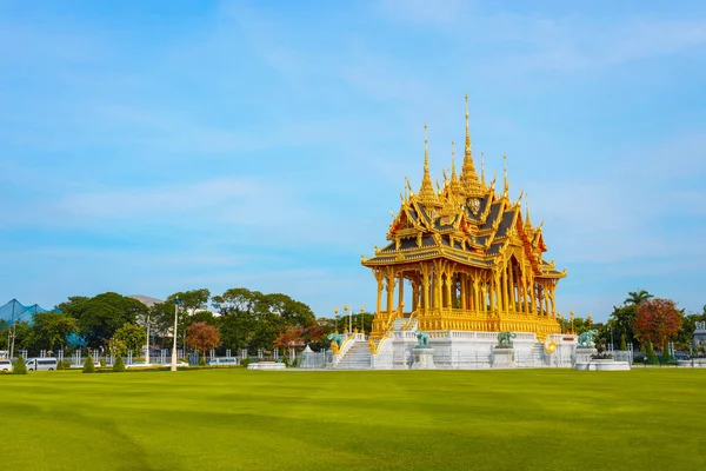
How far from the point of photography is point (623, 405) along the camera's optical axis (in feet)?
47.0

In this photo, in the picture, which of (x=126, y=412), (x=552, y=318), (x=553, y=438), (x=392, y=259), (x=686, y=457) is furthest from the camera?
(x=552, y=318)

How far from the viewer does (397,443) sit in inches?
368

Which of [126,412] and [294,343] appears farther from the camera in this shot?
[294,343]

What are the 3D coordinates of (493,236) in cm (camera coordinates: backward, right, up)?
(-5575, 1221, -5)

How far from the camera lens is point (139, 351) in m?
78.9

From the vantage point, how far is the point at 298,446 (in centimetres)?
913

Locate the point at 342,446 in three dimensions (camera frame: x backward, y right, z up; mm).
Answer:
(-9102, -142, -2994)

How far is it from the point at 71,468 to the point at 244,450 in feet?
7.20

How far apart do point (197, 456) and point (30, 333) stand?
77660 millimetres

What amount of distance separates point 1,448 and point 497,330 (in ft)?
151

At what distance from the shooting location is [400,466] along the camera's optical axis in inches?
306

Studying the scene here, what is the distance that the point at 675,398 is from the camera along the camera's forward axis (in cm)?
1619

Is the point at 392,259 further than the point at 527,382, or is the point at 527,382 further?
the point at 392,259

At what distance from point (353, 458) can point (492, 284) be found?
48196 mm

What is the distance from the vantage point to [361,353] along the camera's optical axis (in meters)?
43.7

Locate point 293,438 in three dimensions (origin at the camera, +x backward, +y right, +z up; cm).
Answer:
(-985, -91, -311)

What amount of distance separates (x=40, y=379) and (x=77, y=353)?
5189 centimetres

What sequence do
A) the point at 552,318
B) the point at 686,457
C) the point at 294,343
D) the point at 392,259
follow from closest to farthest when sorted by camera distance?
the point at 686,457 < the point at 392,259 < the point at 552,318 < the point at 294,343

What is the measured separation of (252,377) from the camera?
1214 inches

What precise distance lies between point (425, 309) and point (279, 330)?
3484 centimetres

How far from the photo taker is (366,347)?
44.2 m

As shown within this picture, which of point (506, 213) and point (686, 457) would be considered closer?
point (686, 457)
